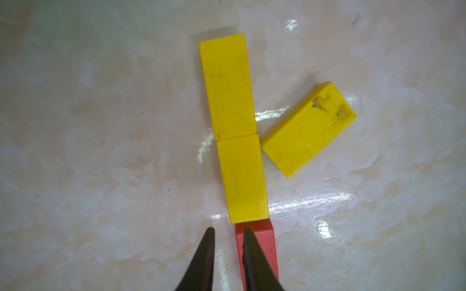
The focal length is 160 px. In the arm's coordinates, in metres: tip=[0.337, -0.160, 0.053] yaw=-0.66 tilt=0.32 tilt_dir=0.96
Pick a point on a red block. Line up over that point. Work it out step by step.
Red block: at (267, 242)
Spot straight below the gripper: (231, 210)
Offset right in the image ≈ 0.027 m
Offset up in the image ≈ -0.023 m
Image right, in the arm's axes = (cos(yaw), sin(yaw)) = (cos(-0.66), sin(-0.66)) = (0.790, -0.613)
Image up, in the arm's axes = (-sin(yaw), cos(yaw)) = (0.613, 0.790)
Move = offset right × image right + offset up × image up = 0.027 × (0.790, -0.613) + (-0.023) × (0.613, 0.790) = (0.007, -0.035) m
New position = tip + move = (0.337, -0.160) + (0.007, -0.035) = (0.344, -0.195) m
Distance to move = √(0.007² + (-0.035)²) = 0.036 m
Lined up before the move (within 0.02 m)? 0.036 ≥ 0.02, so no
